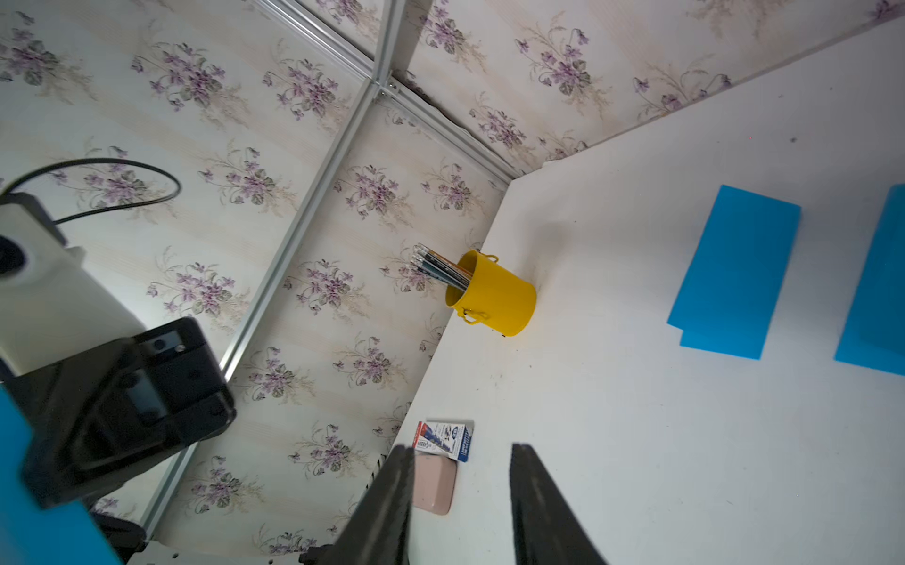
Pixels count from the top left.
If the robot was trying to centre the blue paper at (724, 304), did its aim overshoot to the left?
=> yes
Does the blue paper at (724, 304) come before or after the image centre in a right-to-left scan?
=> before
